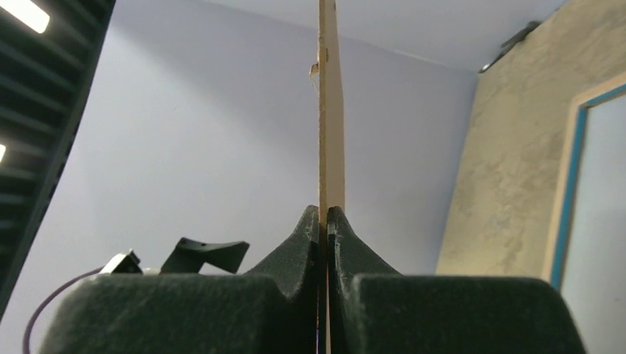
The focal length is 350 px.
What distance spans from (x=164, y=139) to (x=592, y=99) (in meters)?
0.83

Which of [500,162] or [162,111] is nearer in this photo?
[500,162]

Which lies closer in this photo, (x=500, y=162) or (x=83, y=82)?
(x=500, y=162)

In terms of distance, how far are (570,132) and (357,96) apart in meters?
0.52

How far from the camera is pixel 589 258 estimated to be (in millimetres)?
336

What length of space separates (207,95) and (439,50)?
1.847 ft

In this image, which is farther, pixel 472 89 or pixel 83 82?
pixel 83 82

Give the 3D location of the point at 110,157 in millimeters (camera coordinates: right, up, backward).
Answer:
(-491, 48, -867)

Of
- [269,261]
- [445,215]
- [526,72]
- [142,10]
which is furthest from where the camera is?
[142,10]

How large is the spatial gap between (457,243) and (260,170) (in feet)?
1.53

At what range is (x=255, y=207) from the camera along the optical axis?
0.84 m

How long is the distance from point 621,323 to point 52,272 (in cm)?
104.2

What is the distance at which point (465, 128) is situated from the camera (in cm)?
84.0

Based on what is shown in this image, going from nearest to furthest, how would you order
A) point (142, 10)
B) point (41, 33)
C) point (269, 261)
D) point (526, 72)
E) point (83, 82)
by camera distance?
point (269, 261) < point (526, 72) < point (142, 10) < point (41, 33) < point (83, 82)

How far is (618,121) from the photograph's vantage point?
34.0 cm

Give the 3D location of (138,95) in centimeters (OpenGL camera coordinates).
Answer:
(-42.9, 20.0, -87.9)

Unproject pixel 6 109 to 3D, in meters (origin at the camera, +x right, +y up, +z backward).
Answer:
(-1.699, 0.374, -1.997)

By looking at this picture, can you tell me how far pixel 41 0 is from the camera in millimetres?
1996

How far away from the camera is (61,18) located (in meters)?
2.13

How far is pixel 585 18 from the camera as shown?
0.45 meters

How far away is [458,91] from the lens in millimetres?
848

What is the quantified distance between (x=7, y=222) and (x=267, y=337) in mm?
2890

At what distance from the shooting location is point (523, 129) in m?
0.54
